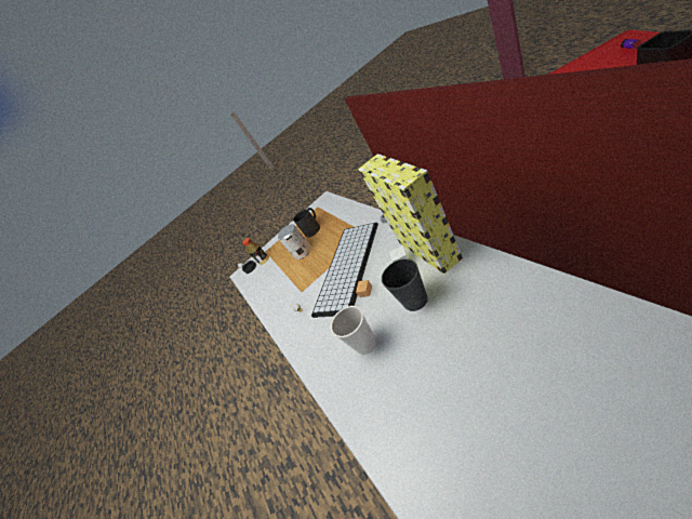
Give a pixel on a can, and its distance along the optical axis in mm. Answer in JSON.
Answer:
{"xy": [294, 241], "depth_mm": 1150}

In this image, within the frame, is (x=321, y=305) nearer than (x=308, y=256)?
Yes

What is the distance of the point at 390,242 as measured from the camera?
1021 millimetres

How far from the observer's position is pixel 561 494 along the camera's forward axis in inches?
18.34

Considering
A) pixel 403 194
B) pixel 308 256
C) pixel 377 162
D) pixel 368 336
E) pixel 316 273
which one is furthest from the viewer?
pixel 308 256

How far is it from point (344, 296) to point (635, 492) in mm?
653

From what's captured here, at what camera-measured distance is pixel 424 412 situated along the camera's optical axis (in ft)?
2.071

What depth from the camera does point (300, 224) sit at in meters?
1.238

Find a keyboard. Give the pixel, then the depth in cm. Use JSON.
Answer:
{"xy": [345, 270], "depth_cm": 100.7}

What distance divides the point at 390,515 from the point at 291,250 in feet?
3.221

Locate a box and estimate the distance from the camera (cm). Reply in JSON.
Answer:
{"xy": [412, 210], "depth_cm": 71.6}

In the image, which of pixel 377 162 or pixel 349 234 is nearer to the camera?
pixel 377 162

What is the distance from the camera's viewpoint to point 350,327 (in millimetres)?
804

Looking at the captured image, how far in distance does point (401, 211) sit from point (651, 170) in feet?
1.712

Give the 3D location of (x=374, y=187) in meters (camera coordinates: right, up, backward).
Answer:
(0.071, 0.177, -0.832)

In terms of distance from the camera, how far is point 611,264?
38.11 inches

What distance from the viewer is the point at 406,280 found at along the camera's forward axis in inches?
32.46

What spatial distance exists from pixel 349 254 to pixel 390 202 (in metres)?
0.290

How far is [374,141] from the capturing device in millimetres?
1461

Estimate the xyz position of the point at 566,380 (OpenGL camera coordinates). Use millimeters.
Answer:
(362, -198, -556)

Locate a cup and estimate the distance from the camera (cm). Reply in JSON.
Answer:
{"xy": [400, 277], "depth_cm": 81.8}
